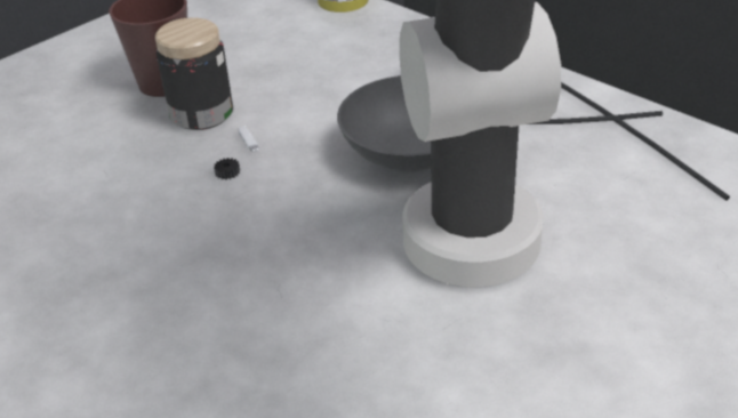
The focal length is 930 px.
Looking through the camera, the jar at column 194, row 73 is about 916 mm away.
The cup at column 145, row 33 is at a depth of 960 mm.
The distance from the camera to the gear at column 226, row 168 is 892 mm.
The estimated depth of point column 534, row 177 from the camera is 873 mm.
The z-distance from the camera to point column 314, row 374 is 695 mm.
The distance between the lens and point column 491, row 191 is 728 mm.
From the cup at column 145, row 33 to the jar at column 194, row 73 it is 87 mm.
